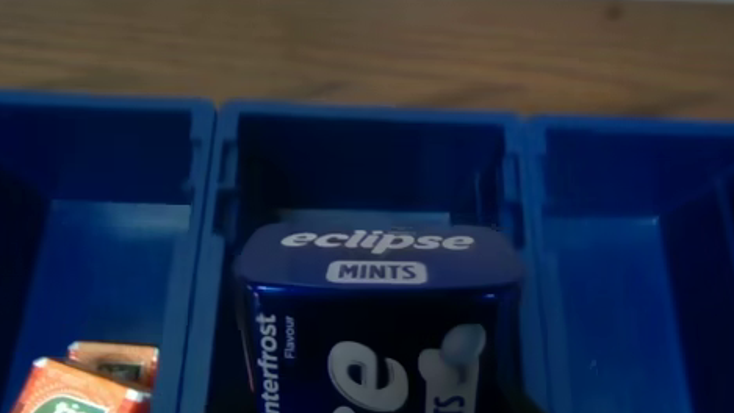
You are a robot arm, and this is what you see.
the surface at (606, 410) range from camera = 208 millimeters
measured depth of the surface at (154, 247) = 225 millimeters
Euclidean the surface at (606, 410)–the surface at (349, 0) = 239 millimeters
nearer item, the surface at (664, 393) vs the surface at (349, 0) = the surface at (664, 393)
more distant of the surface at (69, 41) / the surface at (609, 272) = the surface at (69, 41)
